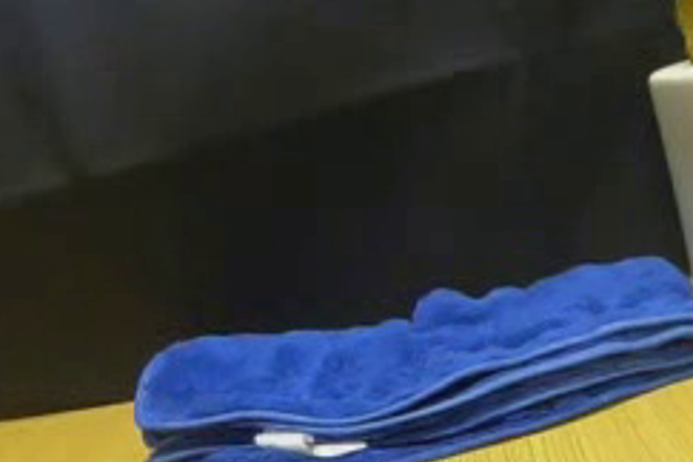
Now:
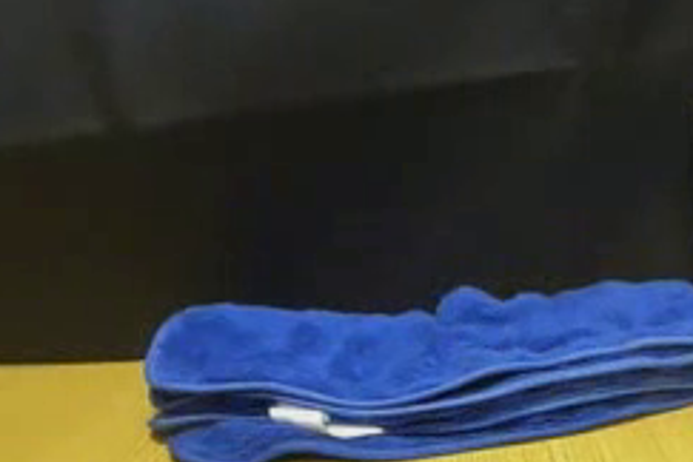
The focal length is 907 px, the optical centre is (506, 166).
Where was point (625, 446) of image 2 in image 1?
[605, 434]
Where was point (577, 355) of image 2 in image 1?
[548, 347]
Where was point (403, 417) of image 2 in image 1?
[385, 430]
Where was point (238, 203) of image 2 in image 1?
[207, 234]
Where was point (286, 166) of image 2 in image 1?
[247, 192]
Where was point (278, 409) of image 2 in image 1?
[263, 435]
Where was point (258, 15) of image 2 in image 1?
[196, 47]
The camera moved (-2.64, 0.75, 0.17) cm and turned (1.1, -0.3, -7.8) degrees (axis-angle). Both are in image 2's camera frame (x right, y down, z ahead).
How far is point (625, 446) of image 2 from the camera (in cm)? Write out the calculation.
Same point in image 1: (605, 434)
Lens distortion: too large to triangulate
Depth by eye ≈ 39.6 cm
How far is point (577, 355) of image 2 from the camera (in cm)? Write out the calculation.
Same point in image 1: (548, 347)
Lens distortion: too large to triangulate
Depth by eye ≈ 45.3 cm
